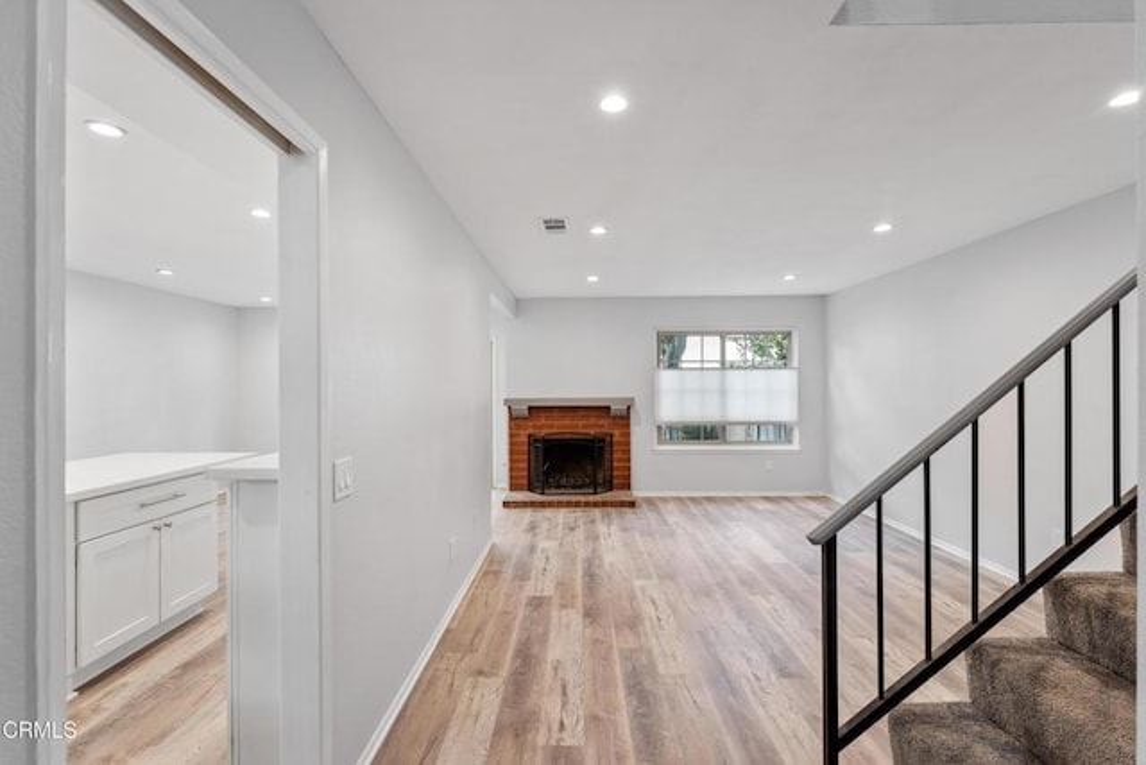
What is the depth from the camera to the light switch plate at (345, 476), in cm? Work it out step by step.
Edges: (343, 457), (343, 499)
Actual size across the view ≈ 13.4 cm
Apparent size = 499 − 457 = 42 px
Focal length ≈ 530 px
Depth = focal length × actual size ÷ apparent size = 530 × 13.4 ÷ 42 = 169.1 cm
